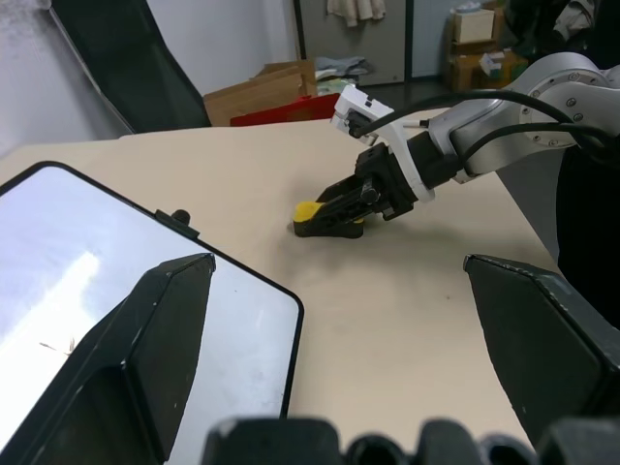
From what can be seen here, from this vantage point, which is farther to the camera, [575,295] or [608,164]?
[608,164]

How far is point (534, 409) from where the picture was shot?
0.073m

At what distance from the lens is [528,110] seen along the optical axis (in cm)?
26.2

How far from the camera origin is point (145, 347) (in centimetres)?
6.3

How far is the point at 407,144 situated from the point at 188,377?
26.0cm

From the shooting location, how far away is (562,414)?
66 mm

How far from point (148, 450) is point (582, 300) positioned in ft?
0.273

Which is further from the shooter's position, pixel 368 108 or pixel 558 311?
pixel 368 108

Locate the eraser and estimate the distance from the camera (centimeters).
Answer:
(308, 209), 37.2 centimeters

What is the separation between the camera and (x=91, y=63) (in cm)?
90.5

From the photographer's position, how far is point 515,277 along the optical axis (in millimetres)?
81

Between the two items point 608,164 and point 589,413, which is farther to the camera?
point 608,164

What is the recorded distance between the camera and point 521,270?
0.081 metres

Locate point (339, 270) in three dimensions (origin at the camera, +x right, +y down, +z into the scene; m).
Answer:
(0.026, 0.032, 0.336)

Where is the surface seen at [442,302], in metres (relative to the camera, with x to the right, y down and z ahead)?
(0.101, 0.053, 0.293)

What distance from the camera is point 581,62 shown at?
250mm

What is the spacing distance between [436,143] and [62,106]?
0.917m

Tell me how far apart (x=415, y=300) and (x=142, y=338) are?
0.263m
